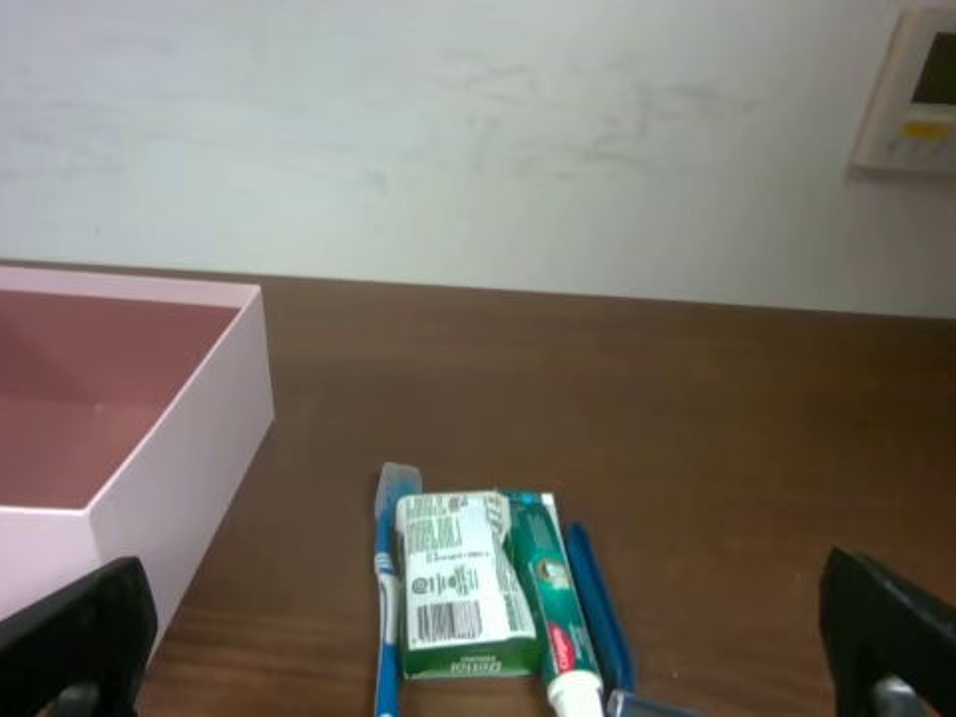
Describe the green packet's position with the gripper's fingertips as the reference point: three values x, y, z in mm, camera axes x forward, y right, z up.
Answer: (159, 1, -72)
